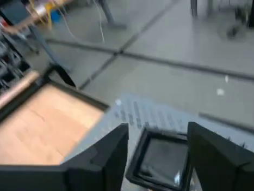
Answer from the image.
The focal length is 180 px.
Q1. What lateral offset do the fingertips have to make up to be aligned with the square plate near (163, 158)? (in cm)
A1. right by 1.5 centimetres

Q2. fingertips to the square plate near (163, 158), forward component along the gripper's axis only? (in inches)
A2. 2.2 inches

